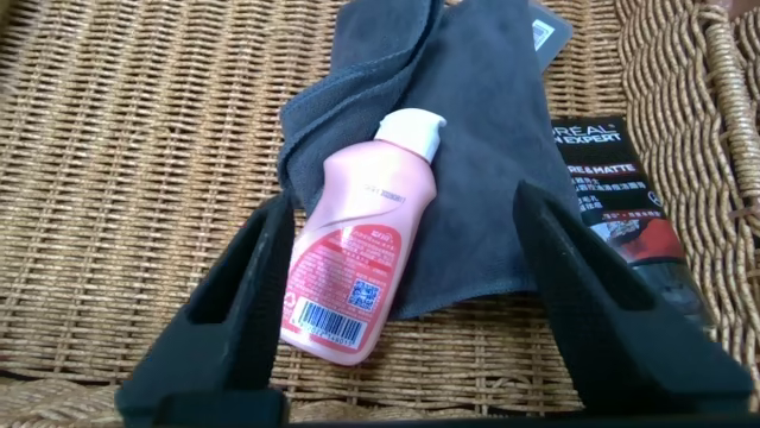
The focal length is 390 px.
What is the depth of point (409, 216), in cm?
16.4
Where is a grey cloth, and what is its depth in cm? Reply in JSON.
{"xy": [476, 178], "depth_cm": 17.9}
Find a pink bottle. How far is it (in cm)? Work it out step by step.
Location: (361, 268)
Edge pixels: (310, 352), (408, 108)
Span in the image = √((408 - 310)² + (352 - 108)²) = 263 px
True span ≈ 11.3 cm
Distance from the camera = focal length · true span / span in the image = 390 · 11.3 / 263 = 16.8 cm
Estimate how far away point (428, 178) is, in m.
0.171
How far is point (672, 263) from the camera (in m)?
0.158
